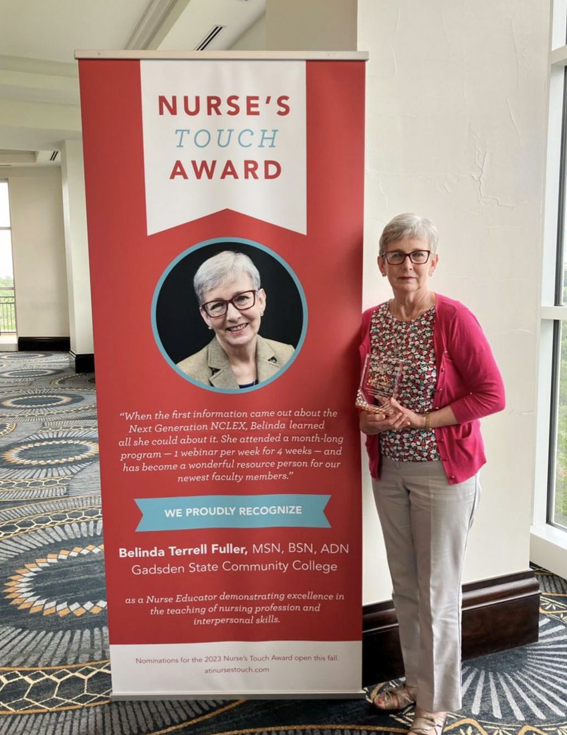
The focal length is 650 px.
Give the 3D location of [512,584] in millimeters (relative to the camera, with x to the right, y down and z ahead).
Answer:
(971, 922, 2739)

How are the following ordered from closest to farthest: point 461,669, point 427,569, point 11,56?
1. point 427,569
2. point 461,669
3. point 11,56

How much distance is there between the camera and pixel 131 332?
220 centimetres

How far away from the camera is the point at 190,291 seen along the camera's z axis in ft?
7.20

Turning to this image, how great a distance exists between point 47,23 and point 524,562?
6.29 meters

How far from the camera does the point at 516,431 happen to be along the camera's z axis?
8.82 feet

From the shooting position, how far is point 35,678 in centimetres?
254

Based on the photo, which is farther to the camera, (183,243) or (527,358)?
(527,358)

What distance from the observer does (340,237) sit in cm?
221

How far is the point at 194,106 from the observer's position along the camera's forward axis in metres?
2.13

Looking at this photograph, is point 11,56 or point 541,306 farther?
point 11,56

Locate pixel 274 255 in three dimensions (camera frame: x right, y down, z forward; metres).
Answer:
(-0.03, -0.38, 2.20)

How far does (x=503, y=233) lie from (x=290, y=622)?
1.69 metres

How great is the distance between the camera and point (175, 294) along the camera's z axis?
7.19 ft

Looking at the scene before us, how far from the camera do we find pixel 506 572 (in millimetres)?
2753

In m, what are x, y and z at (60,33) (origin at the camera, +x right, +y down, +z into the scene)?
(-2.22, -3.32, 6.48)

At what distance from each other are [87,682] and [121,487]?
2.91 feet

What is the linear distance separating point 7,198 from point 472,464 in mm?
13955

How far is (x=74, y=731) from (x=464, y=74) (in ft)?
9.02

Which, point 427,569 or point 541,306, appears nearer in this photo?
point 427,569

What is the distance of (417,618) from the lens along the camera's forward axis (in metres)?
2.25

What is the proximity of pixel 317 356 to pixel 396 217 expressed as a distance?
0.53 meters

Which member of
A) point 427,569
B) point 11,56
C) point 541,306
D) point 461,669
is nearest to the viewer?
point 427,569
